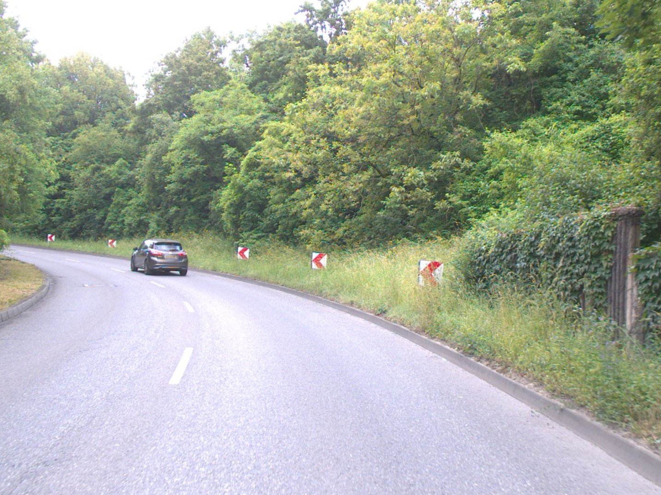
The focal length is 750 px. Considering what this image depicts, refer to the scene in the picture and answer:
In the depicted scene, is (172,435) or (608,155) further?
(608,155)

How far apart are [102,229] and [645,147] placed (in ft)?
174

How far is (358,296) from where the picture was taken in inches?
717

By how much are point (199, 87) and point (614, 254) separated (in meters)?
49.2

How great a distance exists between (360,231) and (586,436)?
81.1 ft

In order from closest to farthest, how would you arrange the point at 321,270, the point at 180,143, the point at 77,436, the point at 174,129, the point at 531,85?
the point at 77,436, the point at 321,270, the point at 531,85, the point at 180,143, the point at 174,129

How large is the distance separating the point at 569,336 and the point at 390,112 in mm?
17809

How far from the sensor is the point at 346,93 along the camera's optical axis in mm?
30768

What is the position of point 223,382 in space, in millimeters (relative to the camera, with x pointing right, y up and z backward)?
(-1219, -1480, -8650)

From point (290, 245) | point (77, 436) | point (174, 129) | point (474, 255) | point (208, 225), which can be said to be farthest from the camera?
point (174, 129)

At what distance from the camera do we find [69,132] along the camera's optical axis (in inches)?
2707

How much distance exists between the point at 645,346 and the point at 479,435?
6.23ft

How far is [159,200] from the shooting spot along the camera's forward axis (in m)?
52.4

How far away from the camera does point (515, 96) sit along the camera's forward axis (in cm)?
2516

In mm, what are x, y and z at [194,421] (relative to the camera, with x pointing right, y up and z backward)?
(-1214, -1486, -6755)

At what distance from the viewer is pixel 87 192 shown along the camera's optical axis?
2267 inches

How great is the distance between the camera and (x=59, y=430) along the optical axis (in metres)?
6.44

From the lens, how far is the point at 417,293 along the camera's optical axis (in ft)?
45.1

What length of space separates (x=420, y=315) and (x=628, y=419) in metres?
7.34

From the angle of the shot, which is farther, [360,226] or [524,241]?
[360,226]

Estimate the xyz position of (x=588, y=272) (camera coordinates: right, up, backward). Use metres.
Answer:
(3.33, -0.32, -9.51)

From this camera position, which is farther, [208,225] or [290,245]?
[208,225]

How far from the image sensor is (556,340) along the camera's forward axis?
849 centimetres
